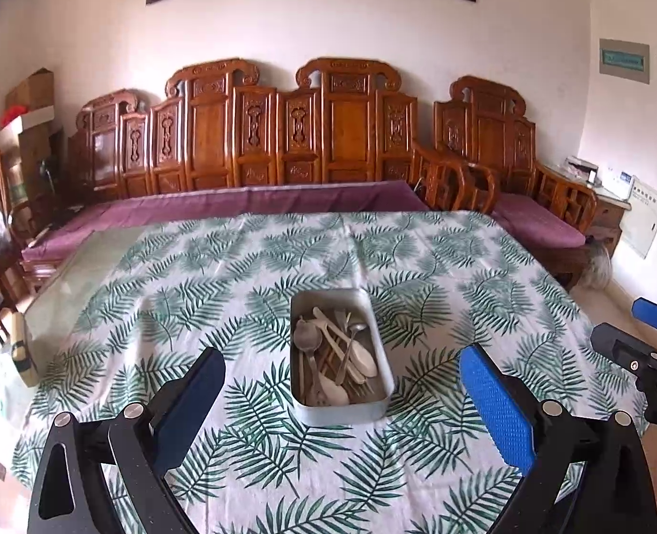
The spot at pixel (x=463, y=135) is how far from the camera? Looks like 134.7 centimetres.
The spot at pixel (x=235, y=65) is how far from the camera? Looks like 114.8 centimetres.
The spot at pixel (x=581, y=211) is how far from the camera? Looks like 106.8 centimetres.
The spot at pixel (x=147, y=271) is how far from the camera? Looks like 59.2 centimetres.
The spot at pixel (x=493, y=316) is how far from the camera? Looks like 48.3 centimetres.
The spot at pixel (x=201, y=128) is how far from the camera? Looks like 127.2 centimetres.
